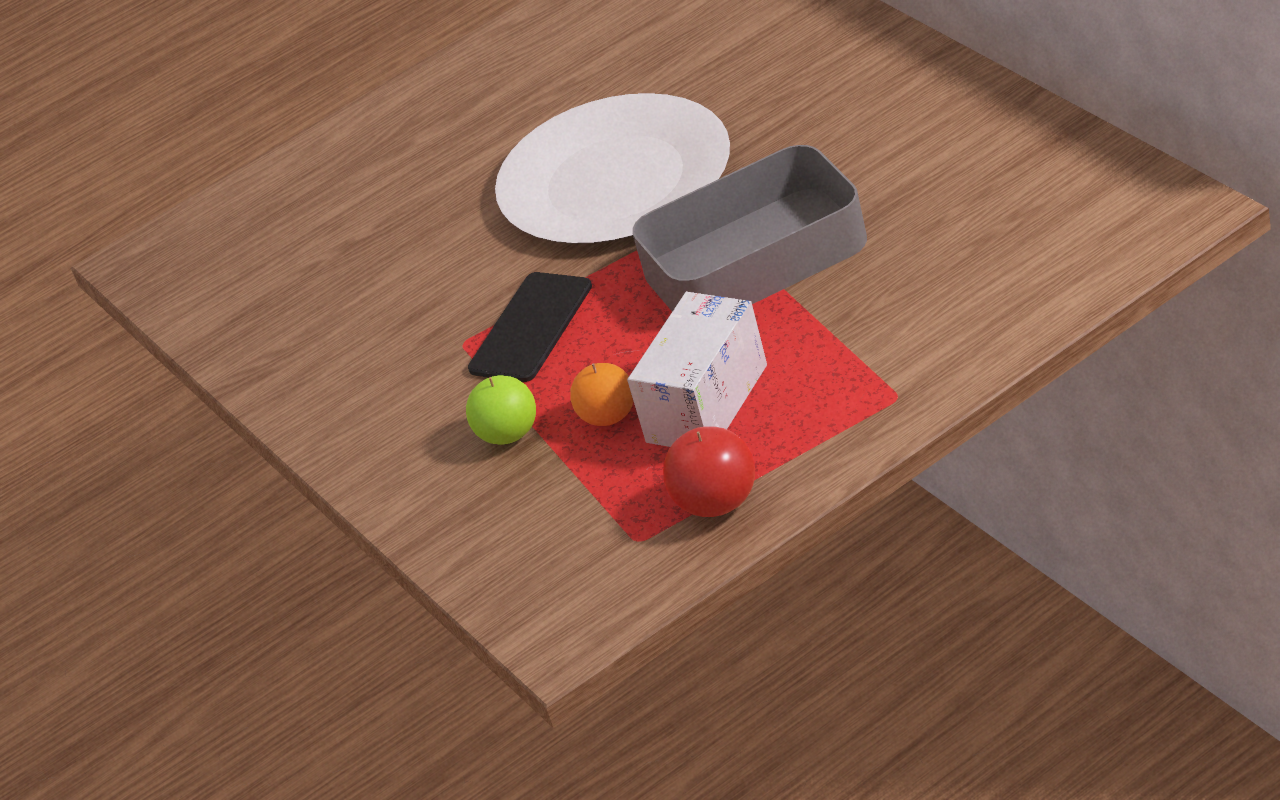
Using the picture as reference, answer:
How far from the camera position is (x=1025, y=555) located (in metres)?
3.713

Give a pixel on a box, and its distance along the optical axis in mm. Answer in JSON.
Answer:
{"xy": [697, 367], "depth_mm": 2588}

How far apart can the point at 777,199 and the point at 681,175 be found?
0.120m

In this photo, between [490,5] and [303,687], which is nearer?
[303,687]

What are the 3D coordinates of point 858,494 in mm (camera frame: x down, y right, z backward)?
(84, 195, -2542)

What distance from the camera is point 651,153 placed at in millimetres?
2982

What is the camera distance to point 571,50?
10.393 ft

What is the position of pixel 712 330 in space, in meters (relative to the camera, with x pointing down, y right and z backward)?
(-0.064, 0.067, -2.622)

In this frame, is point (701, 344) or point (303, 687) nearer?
point (701, 344)

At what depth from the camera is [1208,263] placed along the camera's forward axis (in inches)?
105.97

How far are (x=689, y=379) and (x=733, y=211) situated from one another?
1.093 feet

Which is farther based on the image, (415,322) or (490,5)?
(490,5)

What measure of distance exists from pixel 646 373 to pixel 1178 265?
0.514m

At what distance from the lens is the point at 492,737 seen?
369.4 centimetres

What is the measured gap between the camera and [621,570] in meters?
2.530

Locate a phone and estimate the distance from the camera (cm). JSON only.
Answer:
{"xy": [530, 326], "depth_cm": 280.4}

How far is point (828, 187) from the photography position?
285.1cm

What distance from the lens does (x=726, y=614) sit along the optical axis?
12.361ft

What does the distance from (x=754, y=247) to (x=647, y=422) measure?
0.933ft
